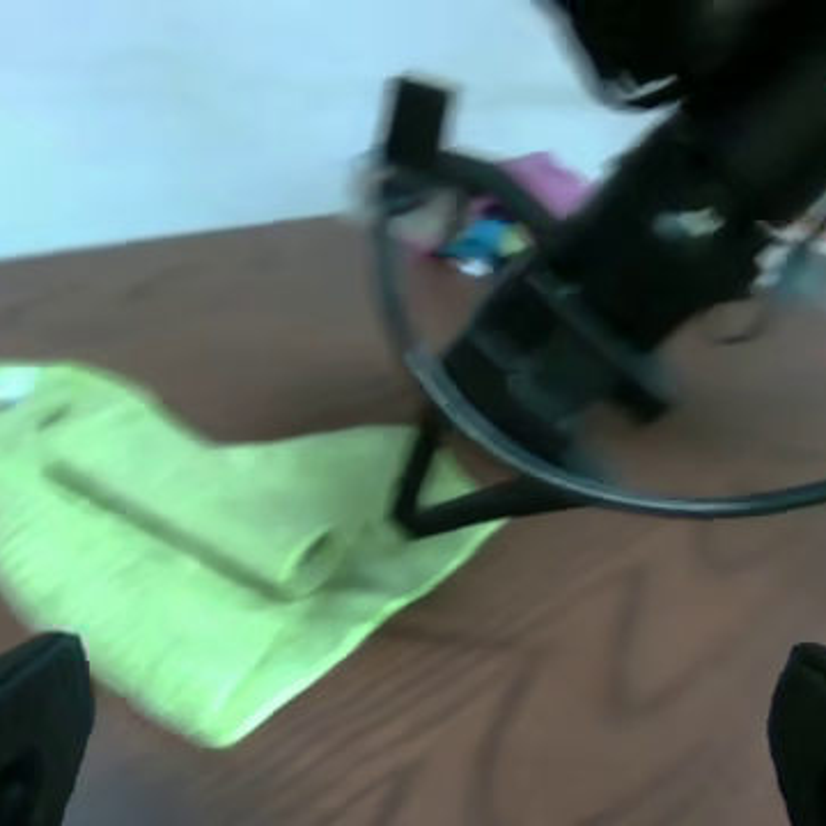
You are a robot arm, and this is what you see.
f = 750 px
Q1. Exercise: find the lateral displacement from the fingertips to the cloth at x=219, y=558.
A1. 4 inches to the left

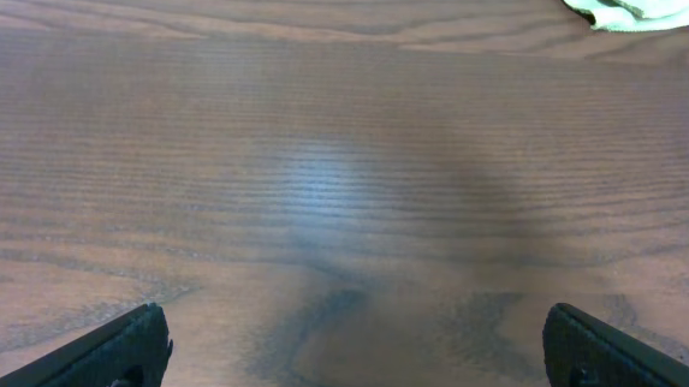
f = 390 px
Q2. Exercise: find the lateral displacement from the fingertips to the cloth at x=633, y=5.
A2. 9 inches to the right

